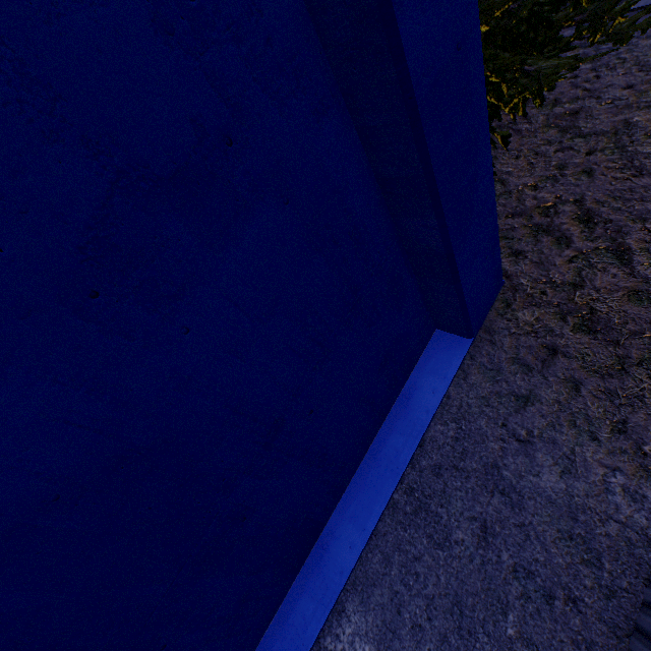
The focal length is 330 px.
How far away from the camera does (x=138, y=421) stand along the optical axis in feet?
6.07

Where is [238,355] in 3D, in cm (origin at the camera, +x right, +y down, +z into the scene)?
(-59, 20, 222)

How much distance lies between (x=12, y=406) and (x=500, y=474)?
392 cm

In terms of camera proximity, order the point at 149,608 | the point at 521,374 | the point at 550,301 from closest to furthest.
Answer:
the point at 149,608 < the point at 521,374 < the point at 550,301

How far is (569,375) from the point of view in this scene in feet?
11.6

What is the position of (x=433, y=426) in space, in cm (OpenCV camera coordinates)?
(130, 122, 391)

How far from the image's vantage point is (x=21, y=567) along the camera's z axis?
1636mm

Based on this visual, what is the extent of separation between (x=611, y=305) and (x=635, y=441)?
152cm

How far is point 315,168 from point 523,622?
4.04 metres

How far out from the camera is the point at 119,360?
66.2 inches

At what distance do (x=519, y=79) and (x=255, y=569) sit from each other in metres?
6.56

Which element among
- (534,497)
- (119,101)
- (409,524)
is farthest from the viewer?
(409,524)

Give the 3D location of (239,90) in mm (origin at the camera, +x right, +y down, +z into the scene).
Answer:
(-454, -1244, 1720)

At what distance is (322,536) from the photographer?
12.5 ft

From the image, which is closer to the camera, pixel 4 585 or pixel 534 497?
pixel 4 585

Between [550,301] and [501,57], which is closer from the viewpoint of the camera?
[550,301]

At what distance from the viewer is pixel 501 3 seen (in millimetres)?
4129

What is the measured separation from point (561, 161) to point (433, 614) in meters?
6.24

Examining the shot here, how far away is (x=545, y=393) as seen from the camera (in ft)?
11.7

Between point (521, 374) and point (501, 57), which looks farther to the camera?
point (501, 57)

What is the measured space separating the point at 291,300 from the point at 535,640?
3432 millimetres

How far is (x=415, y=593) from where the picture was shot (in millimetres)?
3193

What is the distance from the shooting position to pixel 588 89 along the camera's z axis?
5586mm
